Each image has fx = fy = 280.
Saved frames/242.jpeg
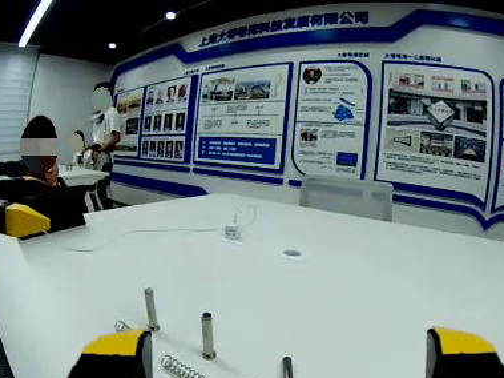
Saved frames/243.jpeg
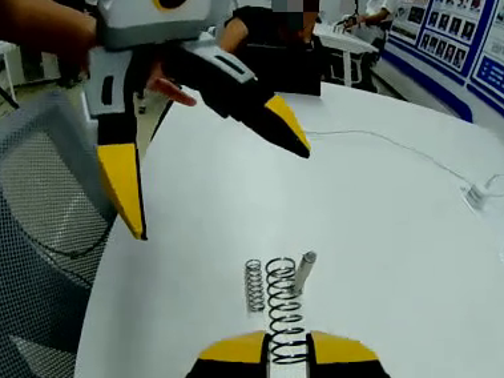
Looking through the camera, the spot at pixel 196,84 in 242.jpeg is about 3.19 m away.
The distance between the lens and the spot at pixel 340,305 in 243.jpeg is 0.25 m.
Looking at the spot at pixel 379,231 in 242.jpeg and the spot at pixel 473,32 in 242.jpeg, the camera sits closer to the spot at pixel 379,231 in 242.jpeg.
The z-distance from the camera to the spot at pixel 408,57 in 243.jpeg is 3.20 m.
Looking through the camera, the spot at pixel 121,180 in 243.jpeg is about 0.13 m away.
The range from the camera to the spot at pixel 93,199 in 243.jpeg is 0.31 m.
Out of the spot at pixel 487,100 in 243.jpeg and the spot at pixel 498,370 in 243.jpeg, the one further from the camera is the spot at pixel 487,100 in 243.jpeg.
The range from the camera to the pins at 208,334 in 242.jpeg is 0.27 m.
